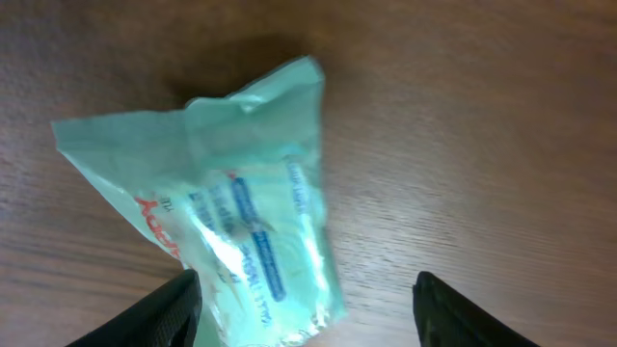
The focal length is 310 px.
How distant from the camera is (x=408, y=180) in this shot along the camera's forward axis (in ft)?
0.467

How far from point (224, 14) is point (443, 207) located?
126 mm

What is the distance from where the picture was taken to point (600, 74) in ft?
0.415

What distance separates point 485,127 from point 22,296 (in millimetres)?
236

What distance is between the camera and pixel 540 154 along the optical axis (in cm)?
14.1

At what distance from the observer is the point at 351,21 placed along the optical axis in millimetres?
111

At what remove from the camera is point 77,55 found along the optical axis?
0.362 feet

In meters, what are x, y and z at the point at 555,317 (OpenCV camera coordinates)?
(0.156, 0.091, 0.193)

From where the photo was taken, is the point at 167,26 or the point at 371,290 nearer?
the point at 167,26

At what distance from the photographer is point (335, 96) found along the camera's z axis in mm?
123

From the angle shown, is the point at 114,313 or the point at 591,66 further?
the point at 114,313

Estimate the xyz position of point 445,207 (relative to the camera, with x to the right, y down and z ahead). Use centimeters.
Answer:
(6.8, 1.7, 15.0)

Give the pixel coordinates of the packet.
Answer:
(231,222)

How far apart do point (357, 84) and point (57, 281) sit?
17.2 centimetres

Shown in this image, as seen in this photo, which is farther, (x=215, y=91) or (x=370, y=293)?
(x=370, y=293)

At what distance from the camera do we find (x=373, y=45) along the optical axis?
0.379 feet

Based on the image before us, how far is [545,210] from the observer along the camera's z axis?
15.5cm
